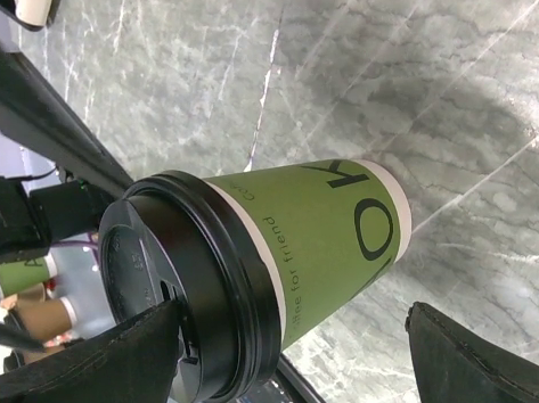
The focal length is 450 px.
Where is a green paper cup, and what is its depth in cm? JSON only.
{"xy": [260, 252], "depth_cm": 14.3}
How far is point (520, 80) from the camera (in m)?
0.165
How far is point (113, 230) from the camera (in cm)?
16.2
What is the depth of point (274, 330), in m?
0.144
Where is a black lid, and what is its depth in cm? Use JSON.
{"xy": [173, 243], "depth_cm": 13.4}
